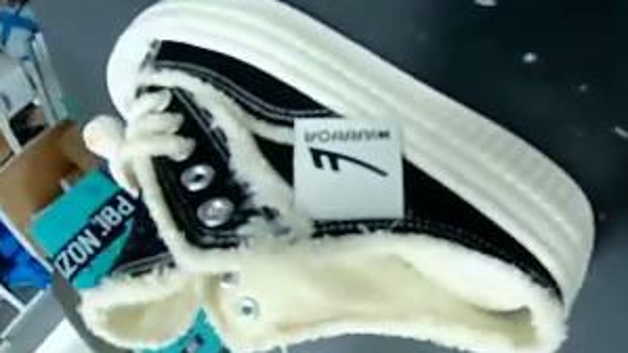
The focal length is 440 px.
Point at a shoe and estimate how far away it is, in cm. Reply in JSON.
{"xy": [427, 227], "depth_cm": 14.1}
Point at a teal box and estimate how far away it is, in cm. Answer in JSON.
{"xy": [87, 230], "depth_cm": 52.5}
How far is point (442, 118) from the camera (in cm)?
15.7
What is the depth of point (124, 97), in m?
0.218
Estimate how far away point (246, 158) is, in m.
0.148
